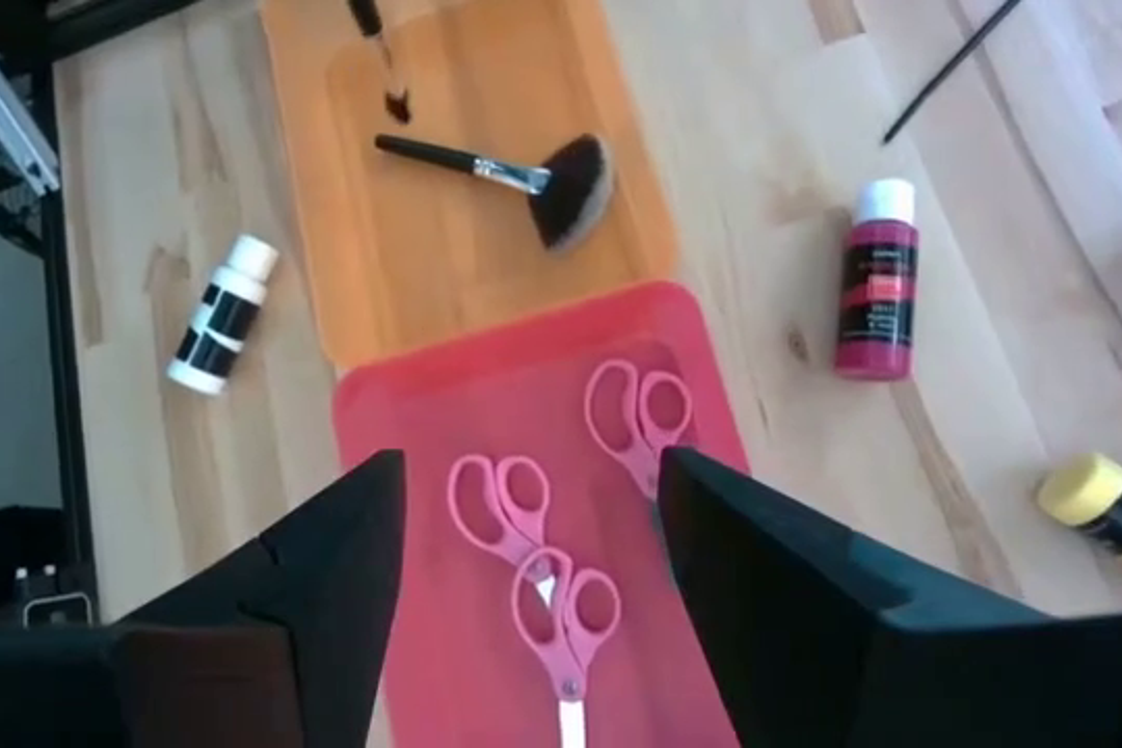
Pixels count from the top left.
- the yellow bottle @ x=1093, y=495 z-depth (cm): 29.0
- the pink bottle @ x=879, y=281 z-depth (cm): 32.5
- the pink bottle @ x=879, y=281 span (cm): 10.2
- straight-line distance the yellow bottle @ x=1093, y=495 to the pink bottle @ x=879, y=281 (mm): 126
